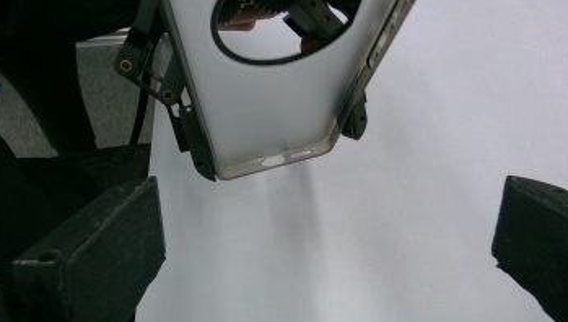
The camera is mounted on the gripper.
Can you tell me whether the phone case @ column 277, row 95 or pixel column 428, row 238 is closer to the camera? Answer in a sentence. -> Looking at the phone case @ column 277, row 95 and pixel column 428, row 238, what sits nearer the lens is the phone case @ column 277, row 95.
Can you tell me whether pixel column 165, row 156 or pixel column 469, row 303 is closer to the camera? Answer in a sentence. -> Looking at pixel column 165, row 156 and pixel column 469, row 303, what sits nearer the lens is pixel column 469, row 303.
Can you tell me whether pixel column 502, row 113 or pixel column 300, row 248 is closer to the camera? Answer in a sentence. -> Looking at pixel column 502, row 113 and pixel column 300, row 248, what sits nearer the lens is pixel column 300, row 248.
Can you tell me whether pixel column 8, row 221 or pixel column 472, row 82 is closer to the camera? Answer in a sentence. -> Looking at pixel column 8, row 221 and pixel column 472, row 82, what sits nearer the lens is pixel column 8, row 221.
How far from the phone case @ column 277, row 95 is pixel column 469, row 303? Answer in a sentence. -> Pixel column 469, row 303 and the phone case @ column 277, row 95 are 192mm apart.
